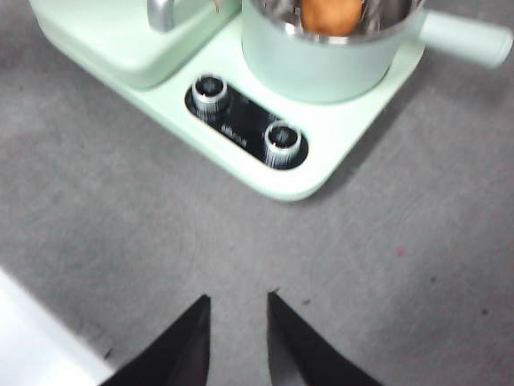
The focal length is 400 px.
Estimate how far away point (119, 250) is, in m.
0.393
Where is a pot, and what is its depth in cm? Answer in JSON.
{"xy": [314, 68], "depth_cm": 34.3}
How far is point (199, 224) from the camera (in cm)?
40.2
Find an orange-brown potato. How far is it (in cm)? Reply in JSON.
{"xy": [323, 17], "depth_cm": 33.6}
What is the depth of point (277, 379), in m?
0.103
